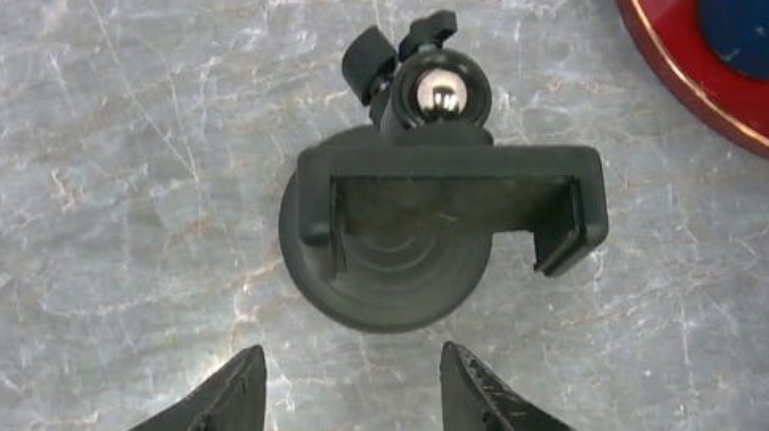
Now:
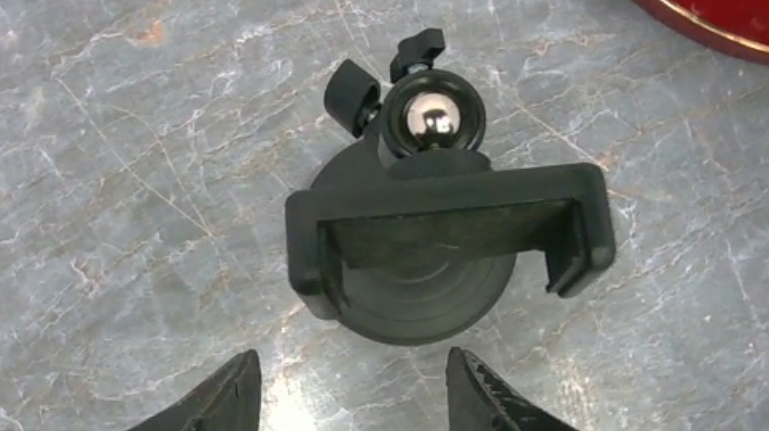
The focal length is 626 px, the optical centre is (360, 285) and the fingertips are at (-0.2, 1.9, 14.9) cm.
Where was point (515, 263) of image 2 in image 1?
[482, 276]
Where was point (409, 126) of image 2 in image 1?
[419, 98]
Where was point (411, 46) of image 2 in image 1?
[424, 27]
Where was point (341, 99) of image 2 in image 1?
[358, 63]
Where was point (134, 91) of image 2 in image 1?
[158, 24]
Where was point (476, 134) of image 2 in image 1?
[480, 117]
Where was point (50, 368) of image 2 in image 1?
[4, 269]
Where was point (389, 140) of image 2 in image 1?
[397, 110]
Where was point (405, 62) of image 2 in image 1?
[416, 42]
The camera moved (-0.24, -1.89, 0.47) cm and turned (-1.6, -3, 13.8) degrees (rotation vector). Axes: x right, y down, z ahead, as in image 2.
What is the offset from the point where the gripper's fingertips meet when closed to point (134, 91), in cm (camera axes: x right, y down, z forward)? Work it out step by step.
Match in image 1: (158, 24)
Lens distortion: small
Corrected for the turn = (158, 24) rotated by (1.6, 3, -13.8) degrees = (134, 60)
Disparity in y = 60 − 91 = -31 px
Pixels from centre = 60 − 285 = -225 px
Depth = (focal length × move down − pixels from centre × move ahead) / disparity = (626 × (-1.89) − (-225) × 0.47) / (-31) = (-1183.14 − (-105.75)) / (-31) = -1077.39 / (-31) = 34.8 cm
Right of the camera ≈ -12.7 cm
Down from the camera ≈ -10.9 cm
Offset = (right, down, depth) − fingertips = (-12.7, -10.9, 34.8) − (-0.2, 1.9, 14.9) = (-12.5, -12.8, 19.9) cm
Between the fingers? no
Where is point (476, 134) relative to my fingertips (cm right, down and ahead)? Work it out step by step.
Match in image 1: (480, 117)
Lens distortion: small
Corrected for the turn = (480, 117) rotated by (1.6, 3, -13.8) degrees = (469, 68)
Disparity in y = 68 − 134 = -66 px
Pixels from centre = 68 − 285 = -217 px
Depth = (focal length × move down − pixels from centre × move ahead) / disparity = (626 × (-1.89) − (-217) × 0.47) / (-66) = (-1183.14 − (-101.99)) / (-66) = -1081.15 / (-66) = 16.4 cm
Right of the camera = (x − centre x) × depth / focal length = (476 − 360) × 16.4 / 626 = 3.0 cm
Down from the camera = (y − centre y) × depth / focal length = (134 − 285) × 16.4 / 626 = -4.0 cm
Offset = (right, down, depth) − fingertips = (3.0, -4.0, 16.4) − (-0.2, 1.9, 14.9) = (3.2, -5.9, 1.5) cm
Between the fingers? no
